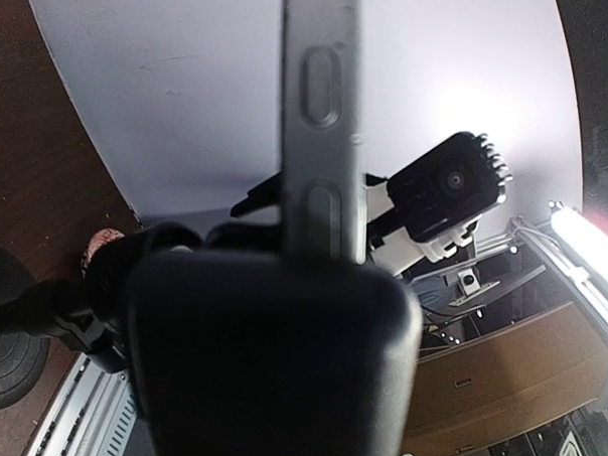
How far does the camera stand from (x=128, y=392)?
0.422 meters

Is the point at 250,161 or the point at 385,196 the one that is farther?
the point at 250,161

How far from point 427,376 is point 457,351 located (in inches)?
13.84

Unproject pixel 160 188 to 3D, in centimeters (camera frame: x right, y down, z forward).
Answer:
(-29.5, -8.2, 65.5)

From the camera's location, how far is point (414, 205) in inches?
5.62

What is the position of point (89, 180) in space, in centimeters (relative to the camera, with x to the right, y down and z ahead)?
(-37.5, -8.5, 50.9)

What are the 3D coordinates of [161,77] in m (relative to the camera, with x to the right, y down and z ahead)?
(-0.266, -0.281, 0.553)

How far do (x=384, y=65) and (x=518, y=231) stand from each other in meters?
0.442

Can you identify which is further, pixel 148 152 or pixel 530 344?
pixel 530 344

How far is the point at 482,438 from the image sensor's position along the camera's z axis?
2194 millimetres

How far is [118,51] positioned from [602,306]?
94.6cm

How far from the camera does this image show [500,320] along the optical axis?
11.769ft

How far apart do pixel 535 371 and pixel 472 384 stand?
53.1 centimetres

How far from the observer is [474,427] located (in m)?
2.101

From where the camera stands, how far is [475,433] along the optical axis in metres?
2.147

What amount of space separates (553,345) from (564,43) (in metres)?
2.643

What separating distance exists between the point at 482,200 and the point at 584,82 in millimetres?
2505

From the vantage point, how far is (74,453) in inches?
11.34

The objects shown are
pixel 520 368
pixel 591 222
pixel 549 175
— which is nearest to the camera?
pixel 591 222

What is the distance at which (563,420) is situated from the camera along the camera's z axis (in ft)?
9.938

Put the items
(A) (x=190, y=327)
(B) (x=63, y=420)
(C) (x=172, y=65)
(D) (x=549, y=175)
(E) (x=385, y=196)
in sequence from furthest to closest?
1. (D) (x=549, y=175)
2. (C) (x=172, y=65)
3. (B) (x=63, y=420)
4. (E) (x=385, y=196)
5. (A) (x=190, y=327)

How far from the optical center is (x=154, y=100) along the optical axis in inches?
22.55

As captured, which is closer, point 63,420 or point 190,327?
point 190,327
